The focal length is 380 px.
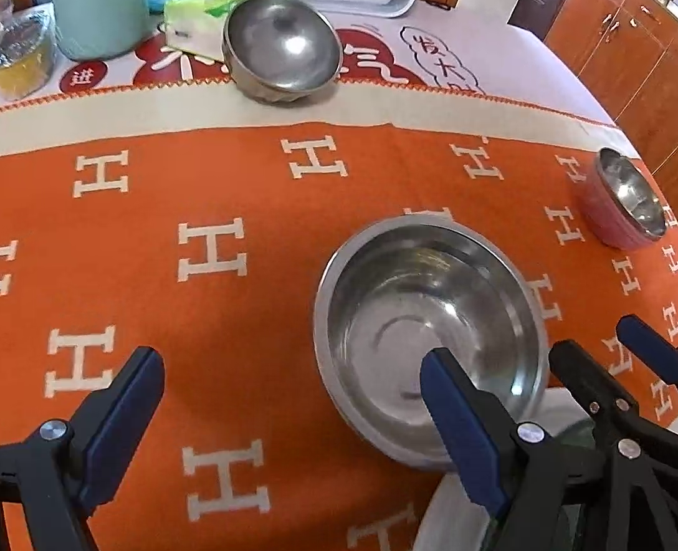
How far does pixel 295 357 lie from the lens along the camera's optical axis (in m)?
0.228

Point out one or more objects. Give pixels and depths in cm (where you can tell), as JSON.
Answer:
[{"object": "tissue pack", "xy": [210, 10], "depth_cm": 29.6}, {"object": "glass jar", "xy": [20, 54]}, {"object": "large steel bowl", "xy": [428, 335], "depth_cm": 25.7}]

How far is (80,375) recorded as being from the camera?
0.185 meters

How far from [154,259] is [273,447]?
5.59 inches

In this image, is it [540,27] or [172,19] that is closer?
[172,19]

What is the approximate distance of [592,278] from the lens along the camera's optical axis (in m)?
0.333

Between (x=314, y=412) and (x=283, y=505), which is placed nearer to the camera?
(x=283, y=505)

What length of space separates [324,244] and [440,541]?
21.2 centimetres

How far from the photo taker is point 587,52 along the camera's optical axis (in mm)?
1528

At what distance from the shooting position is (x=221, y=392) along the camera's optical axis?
0.679 feet

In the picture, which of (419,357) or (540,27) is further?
(540,27)

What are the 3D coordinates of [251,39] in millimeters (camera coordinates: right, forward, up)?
(-71, 280, 204)

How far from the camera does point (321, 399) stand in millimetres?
220

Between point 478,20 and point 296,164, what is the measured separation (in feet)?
1.976

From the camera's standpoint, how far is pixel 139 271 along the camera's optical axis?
8.87 inches

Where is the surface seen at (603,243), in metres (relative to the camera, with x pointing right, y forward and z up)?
(0.308, 0.365, 0.031)

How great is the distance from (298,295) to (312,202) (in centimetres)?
7.7

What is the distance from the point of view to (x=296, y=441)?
0.674 feet
